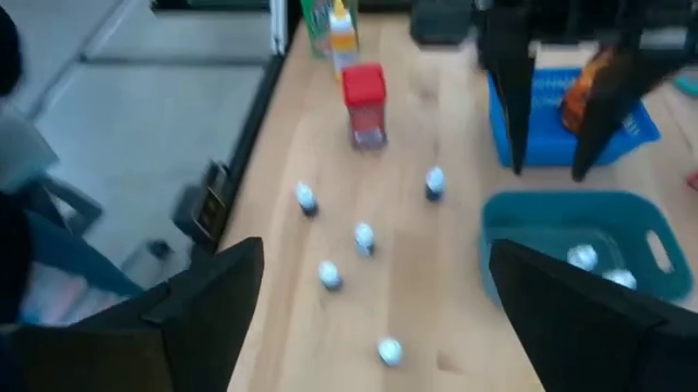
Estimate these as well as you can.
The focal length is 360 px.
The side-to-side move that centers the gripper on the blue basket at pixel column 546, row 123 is 24.0 cm right.
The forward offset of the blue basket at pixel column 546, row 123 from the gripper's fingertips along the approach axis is 35.1 cm.
